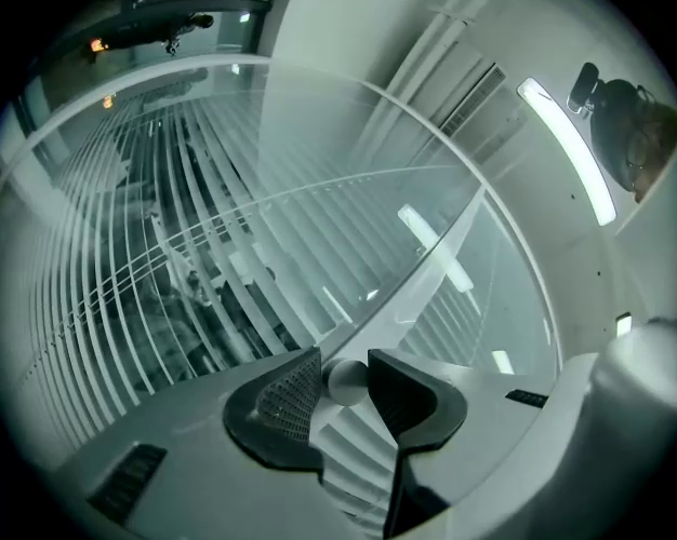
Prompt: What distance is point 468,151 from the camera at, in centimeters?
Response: Approximately 127.6cm.

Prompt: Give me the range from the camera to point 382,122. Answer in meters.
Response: It's 0.463m away.

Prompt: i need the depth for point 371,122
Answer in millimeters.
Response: Around 421mm.

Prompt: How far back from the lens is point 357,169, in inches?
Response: 10.5in or so.

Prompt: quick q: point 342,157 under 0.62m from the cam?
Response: Yes

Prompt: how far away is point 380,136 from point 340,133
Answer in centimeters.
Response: Roughly 15.9cm.

